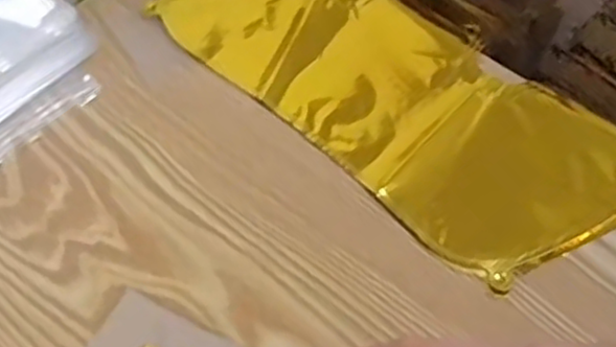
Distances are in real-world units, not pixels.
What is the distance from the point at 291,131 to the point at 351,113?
48mm

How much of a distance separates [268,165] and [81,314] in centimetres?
15.9

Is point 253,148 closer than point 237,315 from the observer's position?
No

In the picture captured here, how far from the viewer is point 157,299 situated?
0.469 m

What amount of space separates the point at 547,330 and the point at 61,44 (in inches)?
15.89

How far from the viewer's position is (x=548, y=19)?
787mm

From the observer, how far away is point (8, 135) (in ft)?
1.750

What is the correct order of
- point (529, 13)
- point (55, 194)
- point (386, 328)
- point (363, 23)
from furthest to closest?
1. point (529, 13)
2. point (363, 23)
3. point (55, 194)
4. point (386, 328)

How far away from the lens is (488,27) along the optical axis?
30.83 inches

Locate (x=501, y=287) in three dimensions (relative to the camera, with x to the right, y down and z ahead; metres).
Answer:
(0.124, 0.073, 0.474)

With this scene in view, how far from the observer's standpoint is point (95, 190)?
0.515 meters

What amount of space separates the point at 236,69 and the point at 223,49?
2.2cm

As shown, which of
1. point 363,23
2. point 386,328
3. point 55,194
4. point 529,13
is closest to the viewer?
point 386,328

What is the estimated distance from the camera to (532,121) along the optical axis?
551mm

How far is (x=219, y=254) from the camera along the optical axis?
0.489 metres

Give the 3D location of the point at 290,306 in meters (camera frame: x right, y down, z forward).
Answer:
(-0.011, 0.084, 0.469)

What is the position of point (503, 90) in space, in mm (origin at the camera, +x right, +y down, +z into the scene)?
(148, -63, 558)

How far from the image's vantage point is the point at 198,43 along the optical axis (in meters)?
0.580

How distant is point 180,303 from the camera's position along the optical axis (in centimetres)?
46.8

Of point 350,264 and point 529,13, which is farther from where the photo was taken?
point 529,13

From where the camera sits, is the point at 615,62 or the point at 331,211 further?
the point at 615,62

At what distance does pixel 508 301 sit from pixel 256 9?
298mm

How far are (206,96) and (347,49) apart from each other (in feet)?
0.379
